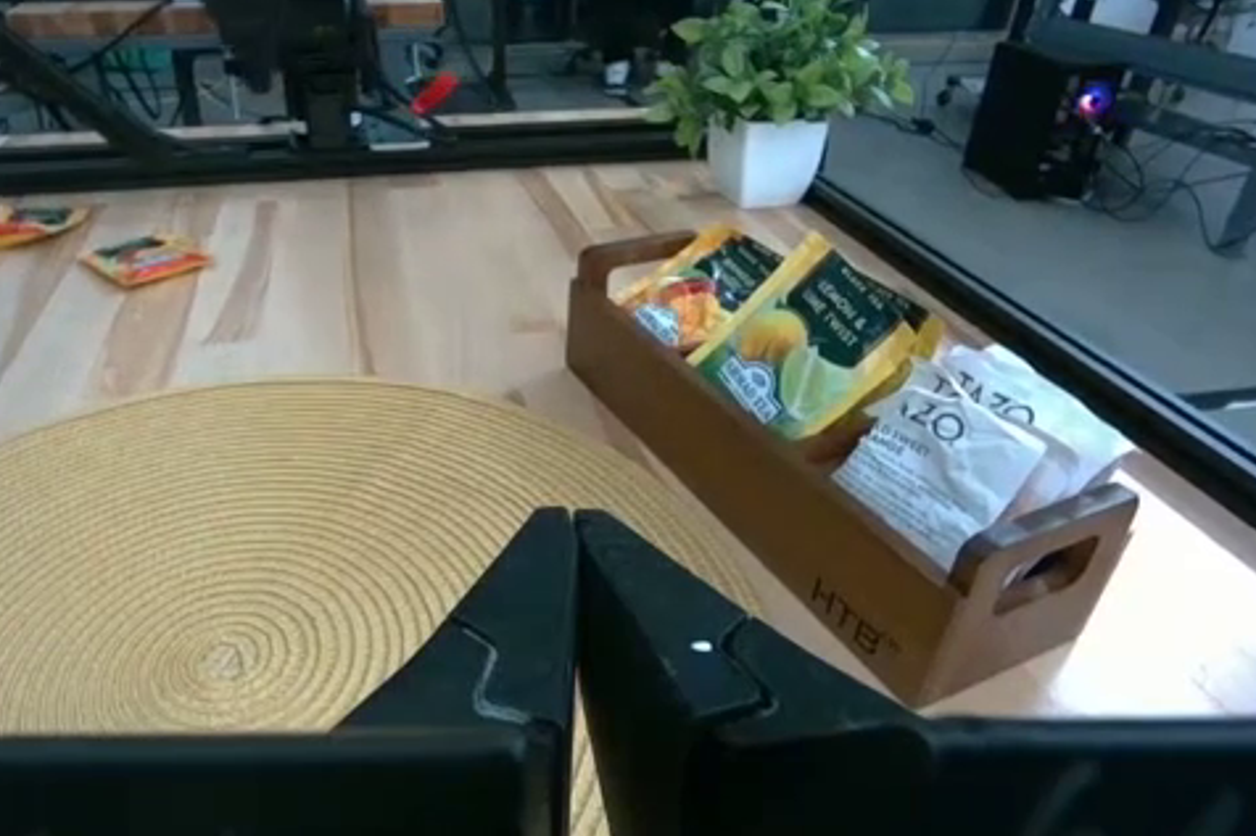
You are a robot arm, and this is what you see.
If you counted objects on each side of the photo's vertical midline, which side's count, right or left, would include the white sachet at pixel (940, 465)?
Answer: right
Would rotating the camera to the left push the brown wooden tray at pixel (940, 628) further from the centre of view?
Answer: yes
